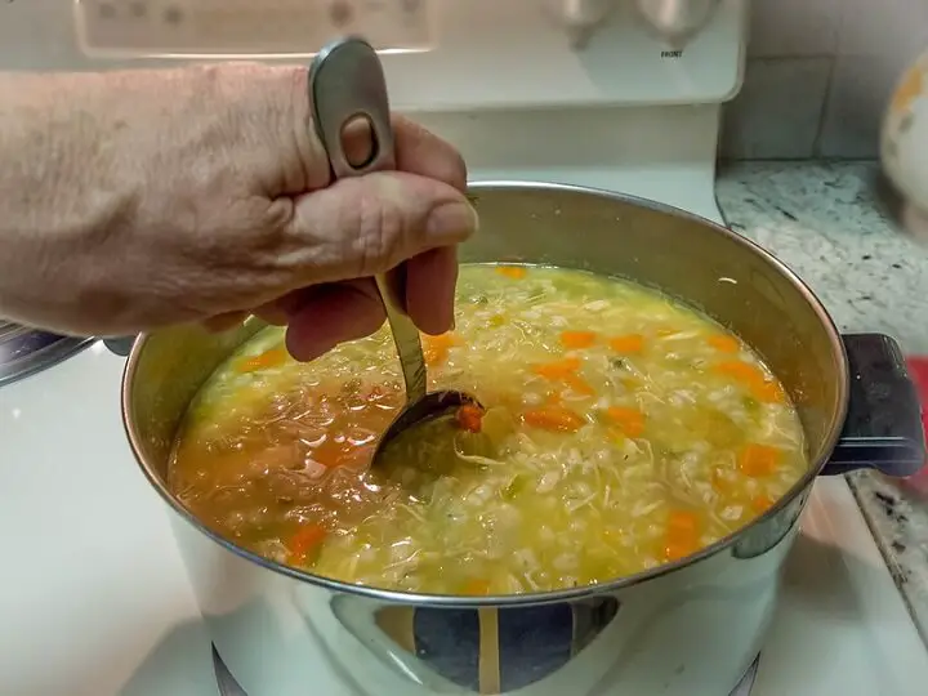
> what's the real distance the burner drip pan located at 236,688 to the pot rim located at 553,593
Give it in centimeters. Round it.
I get 15 centimeters.
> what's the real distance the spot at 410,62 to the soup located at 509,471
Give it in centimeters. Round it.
I get 20 centimeters.
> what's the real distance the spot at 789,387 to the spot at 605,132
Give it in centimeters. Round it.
I get 16 centimeters.
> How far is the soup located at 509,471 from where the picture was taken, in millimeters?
Roughly 578 millimeters.
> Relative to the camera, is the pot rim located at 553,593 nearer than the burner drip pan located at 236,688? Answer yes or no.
Yes.
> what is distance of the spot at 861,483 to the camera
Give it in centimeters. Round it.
Somewhere near 60 centimeters.
